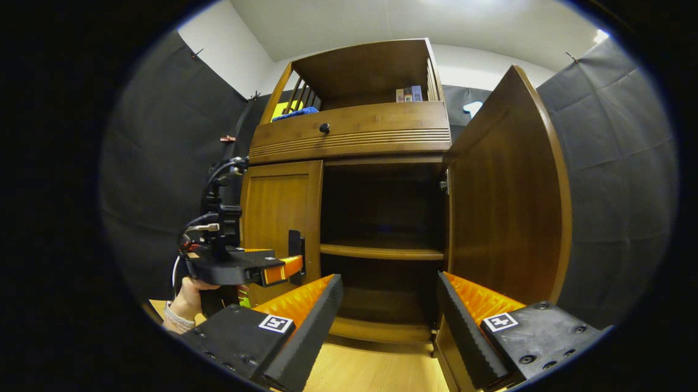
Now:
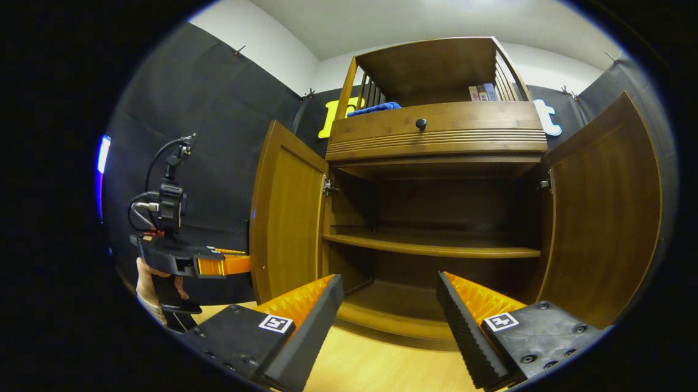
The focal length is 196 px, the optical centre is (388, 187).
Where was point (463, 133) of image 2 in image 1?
[365, 135]
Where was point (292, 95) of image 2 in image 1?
[238, 98]
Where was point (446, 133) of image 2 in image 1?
[348, 136]
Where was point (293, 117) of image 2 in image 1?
[236, 120]
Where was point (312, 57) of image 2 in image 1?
[267, 59]
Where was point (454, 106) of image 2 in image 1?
[361, 109]
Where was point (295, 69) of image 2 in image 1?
[246, 71]
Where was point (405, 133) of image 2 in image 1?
[311, 137]
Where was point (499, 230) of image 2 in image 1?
[423, 231]
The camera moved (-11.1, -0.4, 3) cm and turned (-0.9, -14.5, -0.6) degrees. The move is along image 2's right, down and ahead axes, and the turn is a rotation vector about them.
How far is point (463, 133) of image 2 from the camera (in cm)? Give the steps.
Same point in image 1: (365, 135)
Lens distortion: too large to triangulate
Depth ≈ 39.0 cm
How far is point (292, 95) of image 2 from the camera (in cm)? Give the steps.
Same point in image 1: (238, 98)
Lens distortion: too large to triangulate
Depth ≈ 120.1 cm
